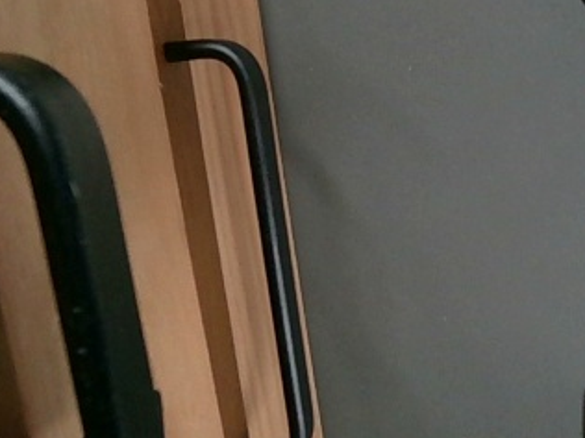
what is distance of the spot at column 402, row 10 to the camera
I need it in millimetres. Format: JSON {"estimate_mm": 357}
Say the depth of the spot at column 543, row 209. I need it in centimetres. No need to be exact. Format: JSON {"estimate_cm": 37}
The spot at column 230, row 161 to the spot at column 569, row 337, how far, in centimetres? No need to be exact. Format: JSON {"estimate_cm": 21}
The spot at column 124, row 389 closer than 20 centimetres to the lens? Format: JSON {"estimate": true}
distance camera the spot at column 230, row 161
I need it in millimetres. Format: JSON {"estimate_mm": 297}
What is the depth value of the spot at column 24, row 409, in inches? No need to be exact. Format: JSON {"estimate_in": 6}
